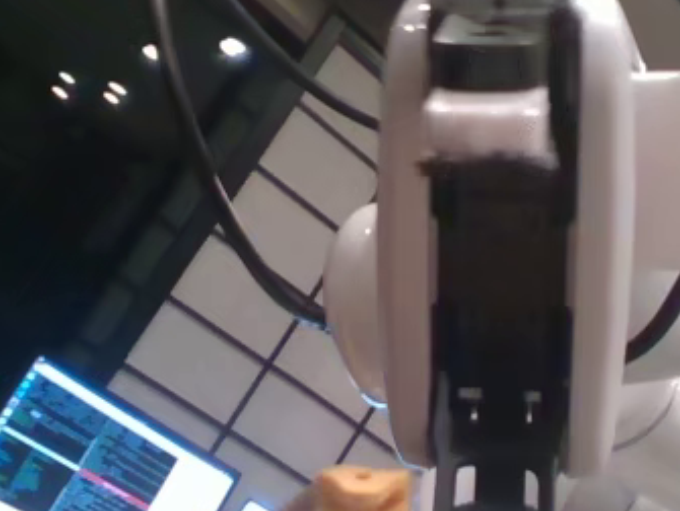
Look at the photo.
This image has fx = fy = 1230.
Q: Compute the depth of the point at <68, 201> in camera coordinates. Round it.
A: 233 cm
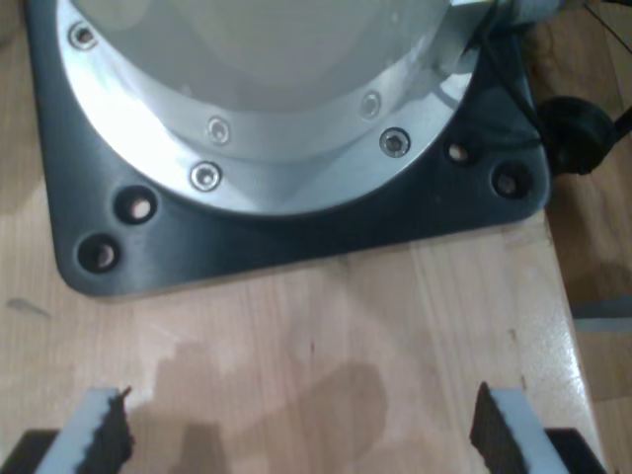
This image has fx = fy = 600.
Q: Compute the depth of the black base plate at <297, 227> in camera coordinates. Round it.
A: 17 cm
